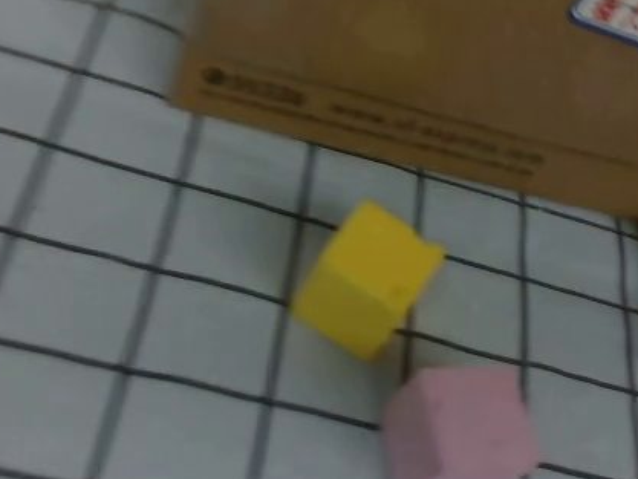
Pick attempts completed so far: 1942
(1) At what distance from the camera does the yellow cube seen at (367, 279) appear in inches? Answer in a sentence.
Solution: The z-distance from the camera to the yellow cube seen at (367, 279) is 12.3 inches.
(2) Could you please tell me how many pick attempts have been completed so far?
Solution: So far, 1942 pick attempts have been completed.
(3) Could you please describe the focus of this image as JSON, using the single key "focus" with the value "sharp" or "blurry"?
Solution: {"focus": "blurry"}
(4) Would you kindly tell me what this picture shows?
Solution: The picture shows a yellow block and a pink block near a brown cardboard box on a white surface with a dark grid pattern.
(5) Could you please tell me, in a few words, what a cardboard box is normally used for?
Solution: Packing and shipping items
